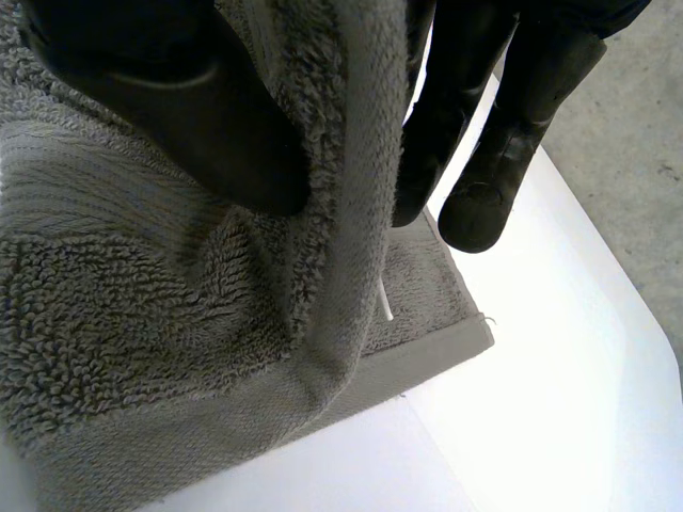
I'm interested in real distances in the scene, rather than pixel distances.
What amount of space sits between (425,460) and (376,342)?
5.5cm

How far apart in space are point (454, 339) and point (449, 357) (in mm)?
11

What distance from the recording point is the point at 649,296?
1.980ft

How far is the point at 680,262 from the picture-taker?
0.571 metres

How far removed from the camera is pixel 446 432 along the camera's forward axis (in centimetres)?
19.8

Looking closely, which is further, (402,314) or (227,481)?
(402,314)

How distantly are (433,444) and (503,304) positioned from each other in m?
0.130

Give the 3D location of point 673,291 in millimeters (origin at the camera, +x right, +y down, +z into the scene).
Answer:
(473, 55, 586)

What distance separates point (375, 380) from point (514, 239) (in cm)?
23.0

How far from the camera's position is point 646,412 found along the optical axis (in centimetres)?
39.8

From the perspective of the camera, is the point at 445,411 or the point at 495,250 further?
the point at 495,250

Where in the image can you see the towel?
[128,319]

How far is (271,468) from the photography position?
138mm

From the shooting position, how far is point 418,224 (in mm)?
249

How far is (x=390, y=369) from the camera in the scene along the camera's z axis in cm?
18.7

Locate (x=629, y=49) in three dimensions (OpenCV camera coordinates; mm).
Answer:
(370, -258, 529)

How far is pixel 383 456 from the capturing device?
6.67 inches

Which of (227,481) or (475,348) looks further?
(475,348)
